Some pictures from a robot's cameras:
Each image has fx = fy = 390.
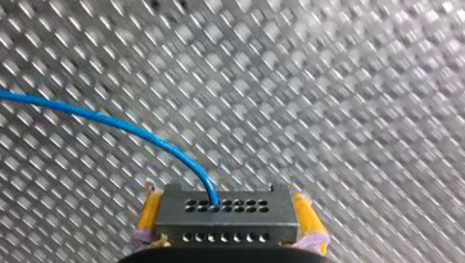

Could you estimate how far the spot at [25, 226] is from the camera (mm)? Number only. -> 332
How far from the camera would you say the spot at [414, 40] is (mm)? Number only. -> 273
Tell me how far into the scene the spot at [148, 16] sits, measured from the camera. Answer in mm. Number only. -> 259
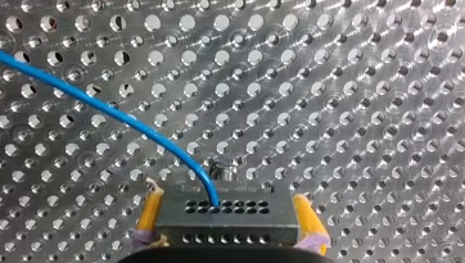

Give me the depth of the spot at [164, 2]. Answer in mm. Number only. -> 224
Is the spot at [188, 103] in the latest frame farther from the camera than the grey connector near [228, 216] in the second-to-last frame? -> Yes.
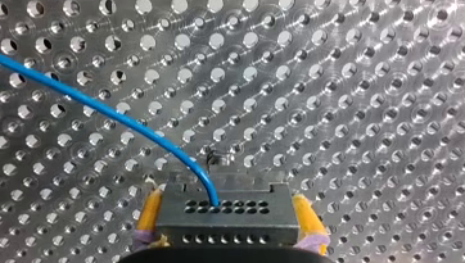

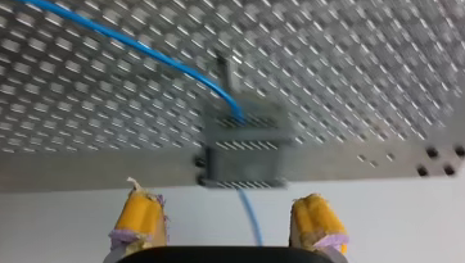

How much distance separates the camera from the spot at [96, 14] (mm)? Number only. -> 276
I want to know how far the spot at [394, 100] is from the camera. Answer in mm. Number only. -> 353
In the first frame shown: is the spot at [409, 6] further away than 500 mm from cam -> No.
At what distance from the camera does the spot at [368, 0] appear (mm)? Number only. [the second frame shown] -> 227
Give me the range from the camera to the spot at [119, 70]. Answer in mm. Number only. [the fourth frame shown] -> 312
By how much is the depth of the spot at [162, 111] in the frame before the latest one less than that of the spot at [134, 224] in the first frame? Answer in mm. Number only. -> 91
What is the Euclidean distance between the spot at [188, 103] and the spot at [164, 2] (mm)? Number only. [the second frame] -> 61
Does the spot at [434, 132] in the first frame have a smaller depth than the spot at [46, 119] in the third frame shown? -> No.
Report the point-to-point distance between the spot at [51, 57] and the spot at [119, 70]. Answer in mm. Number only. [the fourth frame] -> 50
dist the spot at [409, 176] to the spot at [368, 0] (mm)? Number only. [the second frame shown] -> 124
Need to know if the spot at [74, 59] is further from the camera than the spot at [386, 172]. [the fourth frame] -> No.
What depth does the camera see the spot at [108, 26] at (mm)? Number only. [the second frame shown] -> 228
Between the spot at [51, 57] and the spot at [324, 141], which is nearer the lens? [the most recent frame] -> spot at [51, 57]
